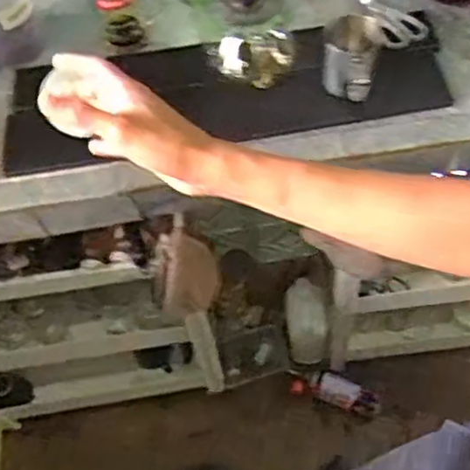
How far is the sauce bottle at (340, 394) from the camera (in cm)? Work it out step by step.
Edges: (291, 376), (380, 406)
Real size ≈ 22.0 cm
Size in the image = √((380 − 291)² + (406 − 376)²) = 94 px
Focal length ≈ 670 px
Distance from the camera = focal length × real size ÷ size in the image = 670 × 22.0 ÷ 94 = 156.8 cm
